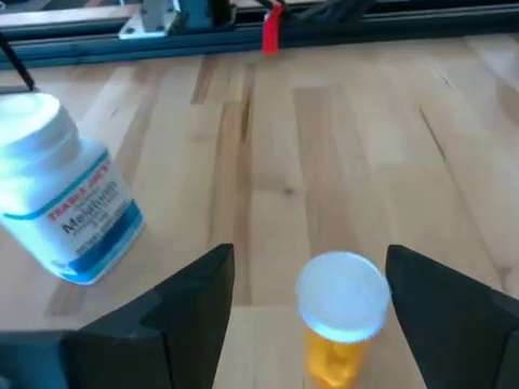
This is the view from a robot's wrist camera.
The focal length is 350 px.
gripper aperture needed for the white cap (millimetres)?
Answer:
25
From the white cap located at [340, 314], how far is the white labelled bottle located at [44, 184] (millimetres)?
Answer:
124
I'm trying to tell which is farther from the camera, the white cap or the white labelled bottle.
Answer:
white labelled bottle
